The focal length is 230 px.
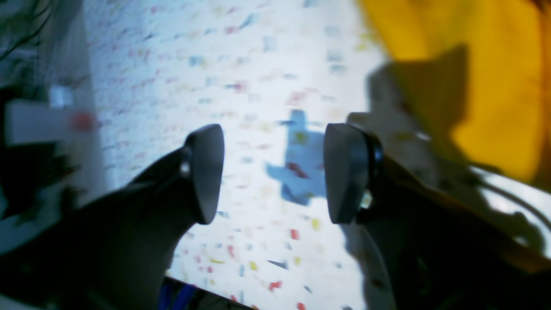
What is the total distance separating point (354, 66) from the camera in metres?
0.160

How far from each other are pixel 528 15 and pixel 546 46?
0.65 inches

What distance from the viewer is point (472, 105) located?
0.396ft

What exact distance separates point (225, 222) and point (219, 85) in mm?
147

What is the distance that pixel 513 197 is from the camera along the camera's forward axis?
114 mm

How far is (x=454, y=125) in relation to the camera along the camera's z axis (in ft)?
0.414

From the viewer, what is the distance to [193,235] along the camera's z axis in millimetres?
298

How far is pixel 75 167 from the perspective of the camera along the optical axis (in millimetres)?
599

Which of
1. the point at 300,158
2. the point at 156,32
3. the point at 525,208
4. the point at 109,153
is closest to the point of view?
the point at 525,208

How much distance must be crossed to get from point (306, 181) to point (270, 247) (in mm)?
78

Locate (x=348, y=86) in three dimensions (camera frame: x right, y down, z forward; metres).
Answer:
(0.048, -0.050, 0.164)

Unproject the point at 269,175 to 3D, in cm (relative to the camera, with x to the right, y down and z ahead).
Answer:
(-0.9, 1.7, 21.4)

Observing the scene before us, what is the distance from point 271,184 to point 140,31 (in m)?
0.311

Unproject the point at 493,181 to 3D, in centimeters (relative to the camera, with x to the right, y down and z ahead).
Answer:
(11.0, 1.2, 11.8)

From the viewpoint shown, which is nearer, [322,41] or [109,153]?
[322,41]

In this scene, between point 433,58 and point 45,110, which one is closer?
point 433,58

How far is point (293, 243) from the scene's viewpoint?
0.205 metres

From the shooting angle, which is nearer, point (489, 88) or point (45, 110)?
point (489, 88)

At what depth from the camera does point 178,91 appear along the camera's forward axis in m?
0.295

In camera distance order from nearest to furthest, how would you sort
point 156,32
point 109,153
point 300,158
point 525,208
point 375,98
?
point 525,208 < point 375,98 < point 300,158 < point 156,32 < point 109,153

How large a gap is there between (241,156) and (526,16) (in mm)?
211

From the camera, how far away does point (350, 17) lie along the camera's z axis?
0.524ft

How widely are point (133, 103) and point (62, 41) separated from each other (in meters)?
0.417
